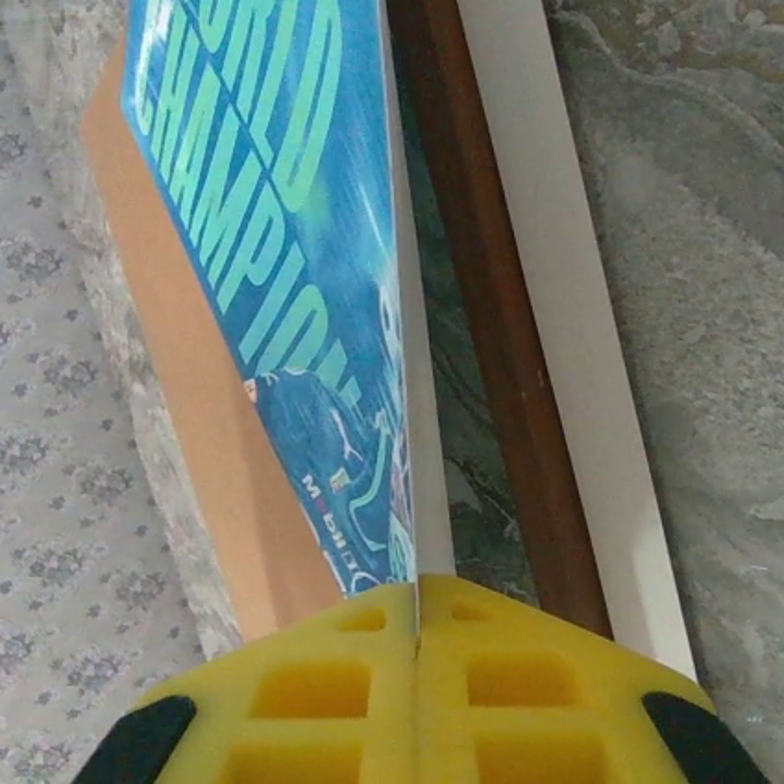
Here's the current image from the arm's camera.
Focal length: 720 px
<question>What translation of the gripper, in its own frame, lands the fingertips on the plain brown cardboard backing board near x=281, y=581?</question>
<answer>It's 7.7 centimetres to the left, 24.4 centimetres down and 26.1 centimetres forward in the gripper's frame.</answer>
